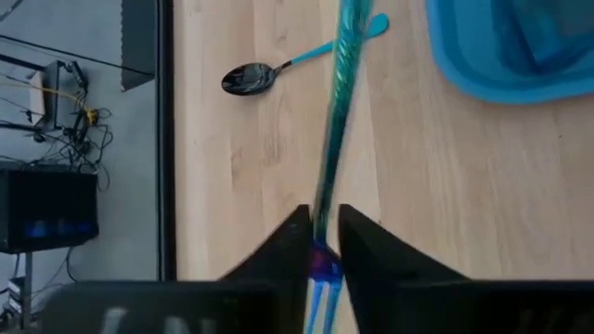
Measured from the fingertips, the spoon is 28.6 cm away.
